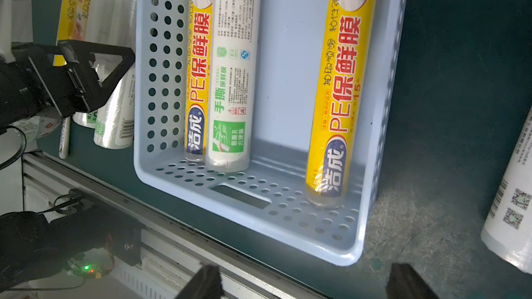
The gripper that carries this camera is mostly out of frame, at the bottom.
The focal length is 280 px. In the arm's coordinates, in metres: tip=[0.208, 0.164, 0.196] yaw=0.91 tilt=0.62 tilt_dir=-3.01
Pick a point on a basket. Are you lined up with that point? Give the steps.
Basket: at (275, 192)
Where the gripper would land if lowered vertically: (367, 201)
Error right in the picture ≈ -0.101 m
Error up in the picture ≈ -0.017 m, ignoring height (the point only appears above the landing spot because of the viewpoint)
Picture right, in the arm's axes = (cos(yaw), sin(yaw)) = (cos(0.91), sin(0.91)) = (0.614, 0.790)
Picture up, in the arm's axes = (-sin(yaw), cos(yaw)) = (-0.790, 0.614)
Move = error right · picture right + error up · picture up = -0.101 · (0.614, 0.790) + (-0.017) · (-0.790, 0.614) = (-0.049, -0.090) m
Goal = tip + move = (0.208, 0.164) + (-0.049, -0.090) = (0.159, 0.074) m
Distance to move = √((-0.049)² + (-0.090)²) = 0.102 m
Lined up (within 0.02 m)? 0.102 ≥ 0.02, so no
